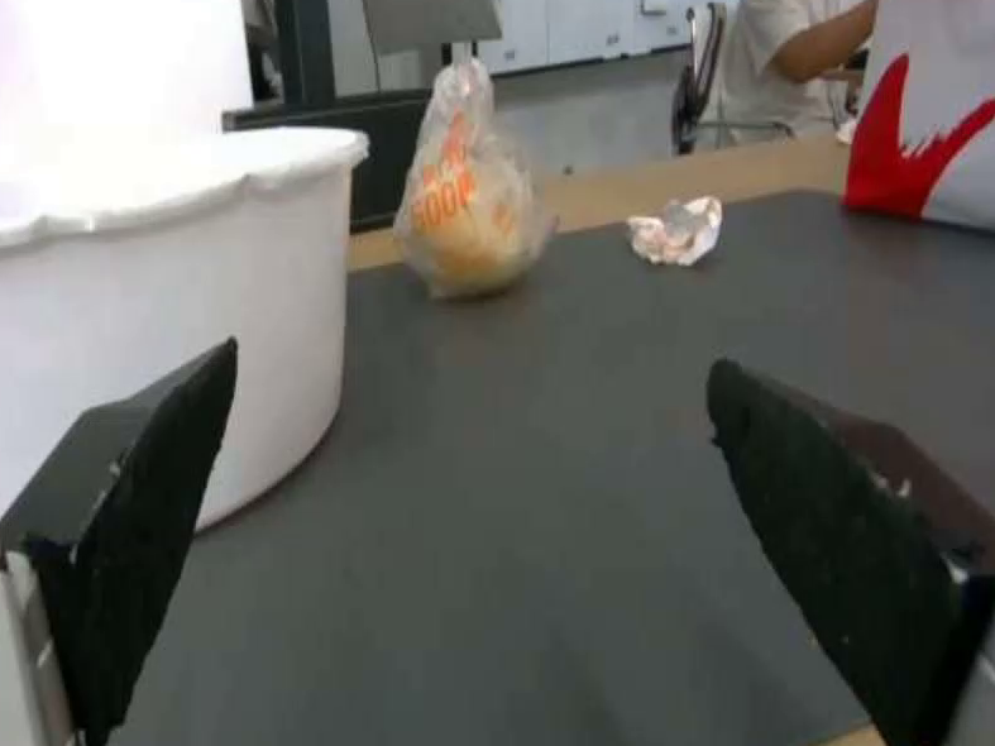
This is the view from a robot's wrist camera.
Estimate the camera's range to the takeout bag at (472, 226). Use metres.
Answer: 0.353 m
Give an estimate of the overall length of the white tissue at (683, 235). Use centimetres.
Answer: 5.7 cm
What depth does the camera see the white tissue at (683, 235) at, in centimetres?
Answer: 40.1 cm
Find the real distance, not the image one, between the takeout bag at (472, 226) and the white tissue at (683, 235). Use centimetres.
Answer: 15.0 cm
